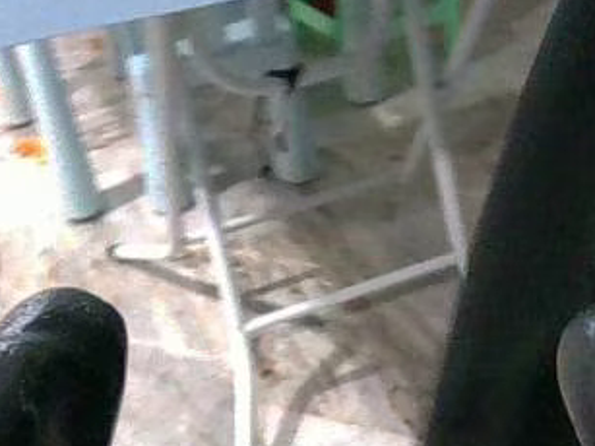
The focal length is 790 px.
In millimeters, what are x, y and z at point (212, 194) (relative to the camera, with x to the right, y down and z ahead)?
(-104, -33, 967)

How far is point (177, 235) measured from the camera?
1.13 m

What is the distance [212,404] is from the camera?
3.592 feet

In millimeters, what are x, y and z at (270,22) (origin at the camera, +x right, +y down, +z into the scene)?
(-45, -325, 1315)

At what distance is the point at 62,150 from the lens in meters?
1.37

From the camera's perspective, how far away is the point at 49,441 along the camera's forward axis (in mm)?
72

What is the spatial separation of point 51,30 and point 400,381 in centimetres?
79.7

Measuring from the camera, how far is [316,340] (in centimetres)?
117.4

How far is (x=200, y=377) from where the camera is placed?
113.4 cm

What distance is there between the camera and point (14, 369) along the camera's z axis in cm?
7.3

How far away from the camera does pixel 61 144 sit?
53.53 inches

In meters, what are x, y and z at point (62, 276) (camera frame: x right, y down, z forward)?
(-0.396, 0.091, 1.323)

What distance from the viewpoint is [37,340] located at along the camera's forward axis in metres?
0.08
